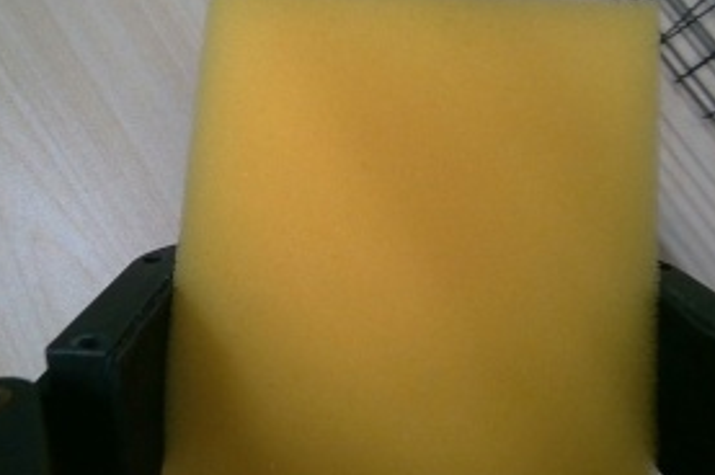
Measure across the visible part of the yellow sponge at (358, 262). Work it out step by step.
True span ≈ 6.6 cm
Edges: (179, 261), (657, 266)
Span in the image = sqrt((657 - 179)^2 + (266 - 261)^2) = 478 px
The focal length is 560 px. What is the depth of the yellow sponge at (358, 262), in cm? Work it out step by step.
Distance = focal length * true span / span in the image = 560 * 6.6 / 478 = 7.7 cm
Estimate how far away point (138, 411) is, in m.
0.069
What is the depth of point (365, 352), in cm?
7.4
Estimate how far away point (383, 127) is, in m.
0.075
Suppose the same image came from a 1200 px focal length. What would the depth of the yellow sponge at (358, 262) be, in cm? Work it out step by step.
Distance = focal length * true span / span in the image = 1200 * 6.6 / 478 = 16.6 cm
